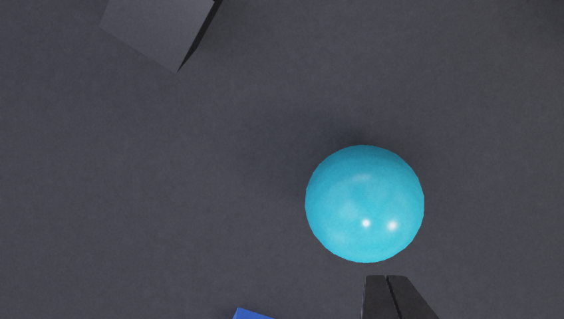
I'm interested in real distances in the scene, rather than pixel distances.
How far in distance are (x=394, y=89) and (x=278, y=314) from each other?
0.13 meters

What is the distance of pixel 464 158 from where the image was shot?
0.16 m

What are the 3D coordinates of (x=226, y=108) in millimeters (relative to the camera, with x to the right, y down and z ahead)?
(-20, -18, 152)

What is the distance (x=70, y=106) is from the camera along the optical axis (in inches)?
6.17

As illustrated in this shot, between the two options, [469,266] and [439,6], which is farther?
[469,266]

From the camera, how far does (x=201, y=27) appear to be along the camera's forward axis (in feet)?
0.38

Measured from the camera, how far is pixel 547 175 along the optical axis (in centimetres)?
15.7

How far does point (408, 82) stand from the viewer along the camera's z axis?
0.467 ft

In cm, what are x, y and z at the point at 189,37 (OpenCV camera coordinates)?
(-2.5, -3.3, 11.6)

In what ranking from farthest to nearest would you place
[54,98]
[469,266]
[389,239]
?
[469,266]
[54,98]
[389,239]

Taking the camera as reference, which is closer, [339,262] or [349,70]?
[349,70]

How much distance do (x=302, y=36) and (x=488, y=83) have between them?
0.209ft

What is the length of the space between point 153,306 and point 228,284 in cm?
4.4

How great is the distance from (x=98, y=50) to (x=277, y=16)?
0.06 meters

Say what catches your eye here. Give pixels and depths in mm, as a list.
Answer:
- ball (364, 203): 126 mm

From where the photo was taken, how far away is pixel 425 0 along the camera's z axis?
0.422 feet

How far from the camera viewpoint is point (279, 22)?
135mm

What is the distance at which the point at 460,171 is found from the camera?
0.521 feet
